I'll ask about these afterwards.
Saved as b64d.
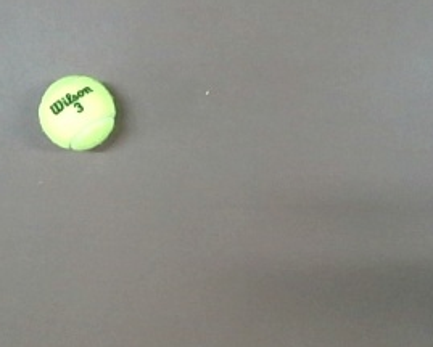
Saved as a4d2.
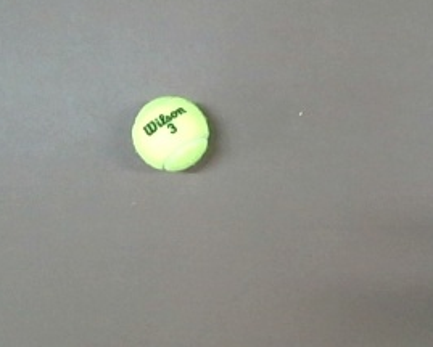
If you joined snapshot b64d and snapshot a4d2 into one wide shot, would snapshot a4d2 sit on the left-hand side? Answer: yes
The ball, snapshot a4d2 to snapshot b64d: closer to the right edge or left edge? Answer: left edge
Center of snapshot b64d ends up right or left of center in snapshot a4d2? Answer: right
